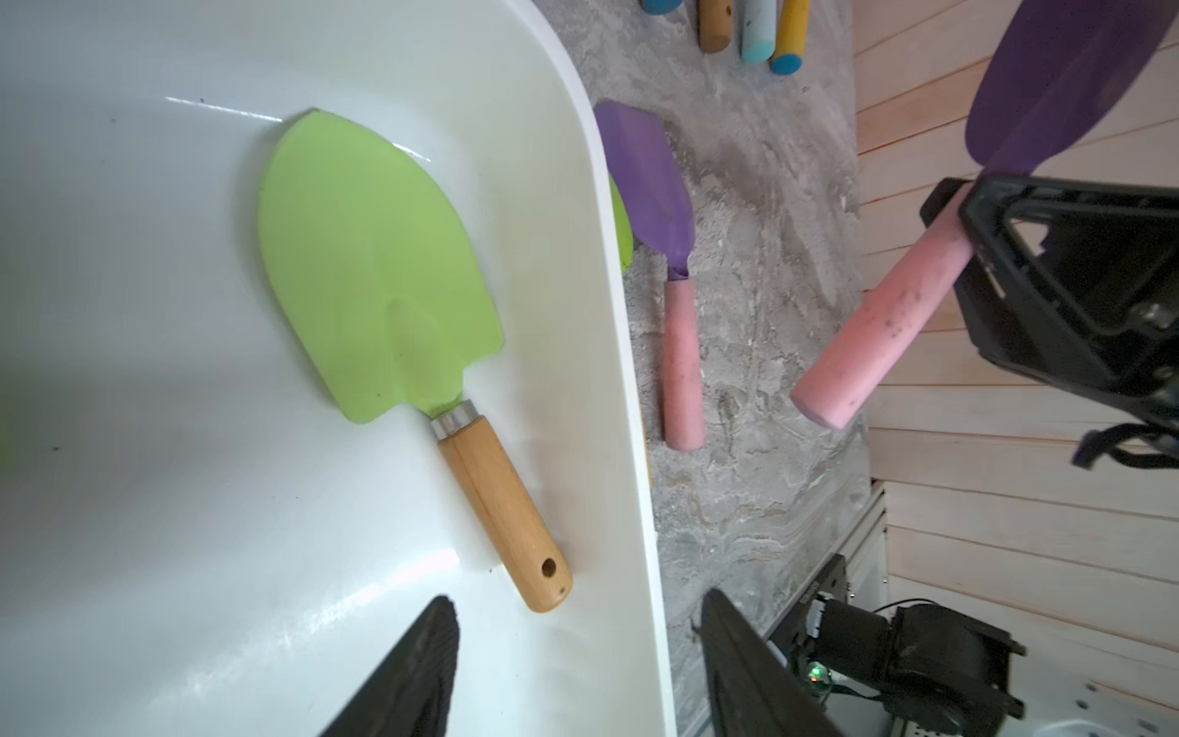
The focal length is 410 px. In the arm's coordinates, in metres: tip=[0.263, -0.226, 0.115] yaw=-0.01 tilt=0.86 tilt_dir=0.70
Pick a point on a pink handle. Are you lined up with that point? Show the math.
Pink handle: pixel (832, 390)
Where the gripper would land if it went straight down: (424, 520)
Offset right in the image ≈ 0.118 m
Offset up in the image ≈ 0.047 m
Image right, in the arm's axes = (cos(yaw), sin(yaw)) = (cos(-0.01), sin(-0.01)) = (1.000, -0.010)
Image up, in the arm's axes = (-sin(yaw), cos(yaw)) = (0.010, 1.000)
Move = offset right * image right + offset up * image up = 0.118 * (1.000, -0.010) + 0.047 * (0.010, 1.000) = (0.118, 0.046) m
Goal = tip + move = (0.263, -0.226) + (0.118, 0.046) = (0.381, -0.180) m
Length of the move = sqrt(0.118^2 + 0.046^2) = 0.127 m
Lined up (within 0.02 m)? 0.127 >= 0.02, so no
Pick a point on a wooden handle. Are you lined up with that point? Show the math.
Wooden handle: pixel (481, 467)
Where the gripper would land if it went straight down: (424, 520)
Offset right in the image ≈ 0.014 m
Offset up in the image ≈ 0.021 m
Image right, in the arm's axes = (cos(yaw), sin(yaw)) = (cos(-0.01), sin(-0.01)) = (1.000, -0.010)
Image up, in the arm's axes = (-sin(yaw), cos(yaw)) = (0.010, 1.000)
Move = offset right * image right + offset up * image up = 0.014 * (1.000, -0.010) + 0.021 * (0.010, 1.000) = (0.014, 0.021) m
Goal = tip + move = (0.263, -0.226) + (0.014, 0.021) = (0.277, -0.205) m
Length of the move = sqrt(0.014^2 + 0.021^2) = 0.025 m
Lined up (within 0.02 m)? 0.025 >= 0.02, so no
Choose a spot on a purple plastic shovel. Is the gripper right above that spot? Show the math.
Purple plastic shovel: pixel (640, 159)
Where the gripper would land if it went straight down: (424, 520)
Offset right in the image ≈ 0.113 m
Offset up in the image ≈ 0.171 m
Image right, in the arm's axes = (cos(yaw), sin(yaw)) = (cos(-0.01), sin(-0.01)) = (1.000, -0.010)
Image up, in the arm's axes = (-sin(yaw), cos(yaw)) = (0.010, 1.000)
Move = offset right * image right + offset up * image up = 0.113 * (1.000, -0.010) + 0.171 * (0.010, 1.000) = (0.115, 0.170) m
Goal = tip + move = (0.263, -0.226) + (0.115, 0.170) = (0.378, -0.056) m
Length of the move = sqrt(0.115^2 + 0.170^2) = 0.205 m
Lined up (within 0.02 m)? 0.205 >= 0.02, so no
